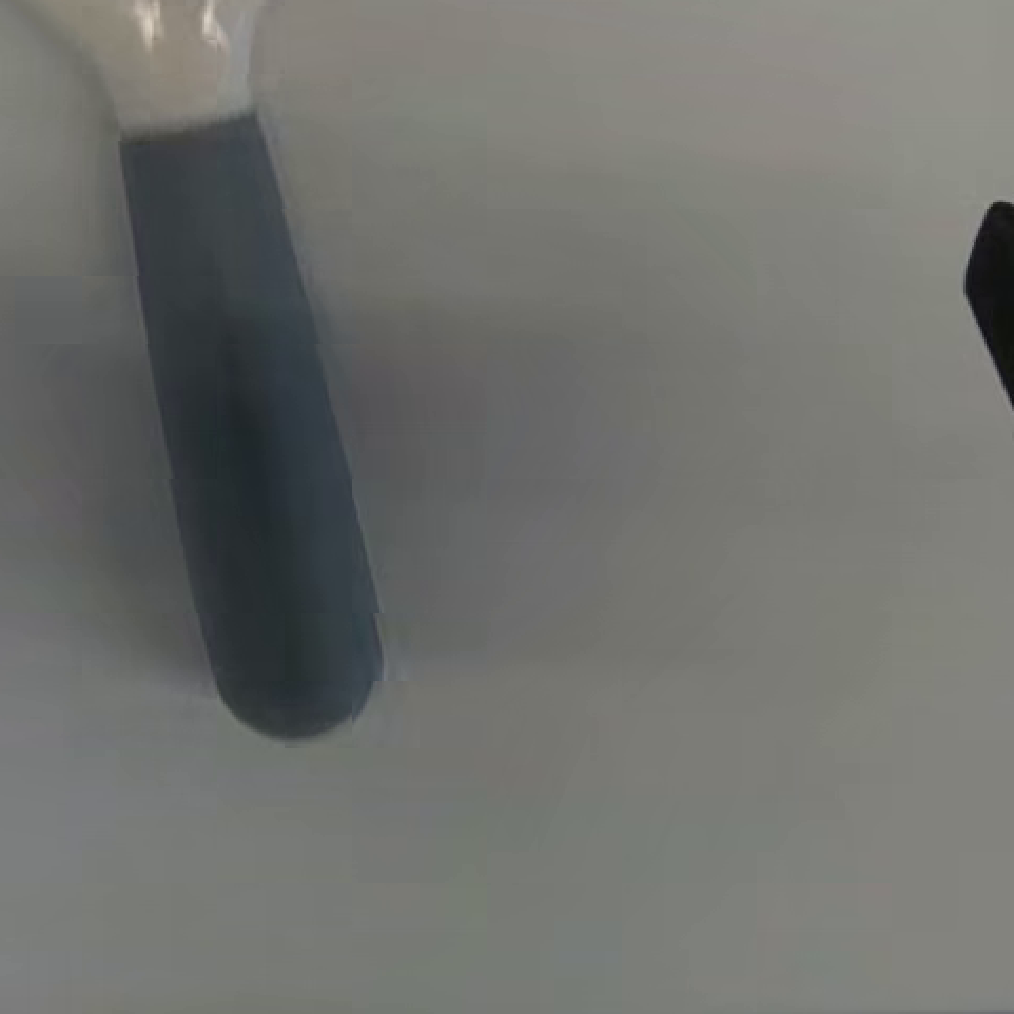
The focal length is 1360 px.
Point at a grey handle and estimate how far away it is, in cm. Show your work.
Pixel: (254, 443)
Edges: (183, 130), (313, 734)
Size in the image = sqrt((313 - 183)**2 + (734 - 130)**2) = 618 px
Actual size ~ 8.3 cm
Depth = focal length * actual size / size in the image = 1360 * 8.3 / 618 = 18.3 cm
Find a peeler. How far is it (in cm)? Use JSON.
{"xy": [159, 26], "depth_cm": 18.0}
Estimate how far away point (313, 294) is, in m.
0.190
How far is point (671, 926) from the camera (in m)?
0.218
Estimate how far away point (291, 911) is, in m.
0.214
